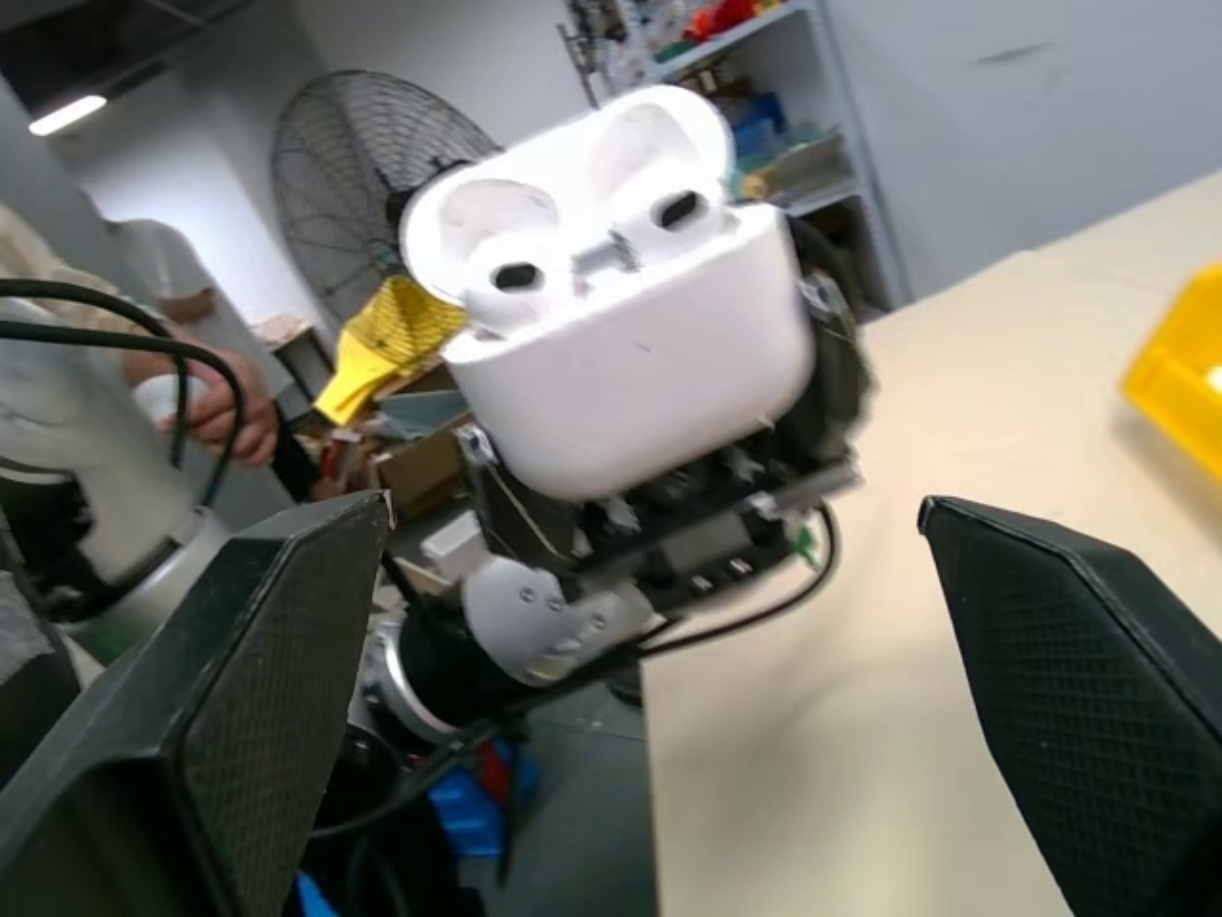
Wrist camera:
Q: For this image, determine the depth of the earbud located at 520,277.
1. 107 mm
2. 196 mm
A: 1.
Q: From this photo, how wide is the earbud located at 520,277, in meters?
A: 0.016 m
